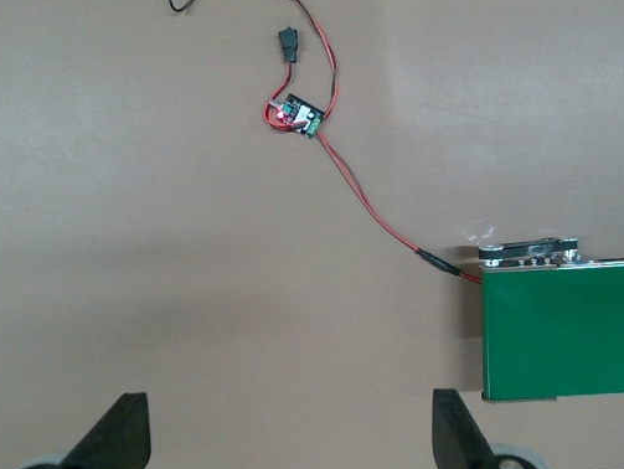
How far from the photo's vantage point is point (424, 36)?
0.556 metres

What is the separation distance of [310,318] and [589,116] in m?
0.420

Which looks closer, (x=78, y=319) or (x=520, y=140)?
(x=520, y=140)

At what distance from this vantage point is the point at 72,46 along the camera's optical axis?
0.570m

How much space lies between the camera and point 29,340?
2.057 ft

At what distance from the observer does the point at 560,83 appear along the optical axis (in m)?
0.558

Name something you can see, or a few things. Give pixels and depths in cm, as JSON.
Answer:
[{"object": "long dark-green conveyor belt", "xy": [606, 325], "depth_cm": 52.7}]

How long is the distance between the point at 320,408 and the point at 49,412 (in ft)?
1.168

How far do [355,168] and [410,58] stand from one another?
14.4 cm

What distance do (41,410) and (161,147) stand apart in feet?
1.251

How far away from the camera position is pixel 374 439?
63.2 cm

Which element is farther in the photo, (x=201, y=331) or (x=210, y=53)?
(x=201, y=331)

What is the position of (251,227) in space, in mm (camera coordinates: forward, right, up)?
(597, -75, 9)

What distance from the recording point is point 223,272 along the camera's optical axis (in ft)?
1.988

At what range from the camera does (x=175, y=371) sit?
62.7cm

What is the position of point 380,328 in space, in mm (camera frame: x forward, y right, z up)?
(609, 86, -118)

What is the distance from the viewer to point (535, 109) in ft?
1.849
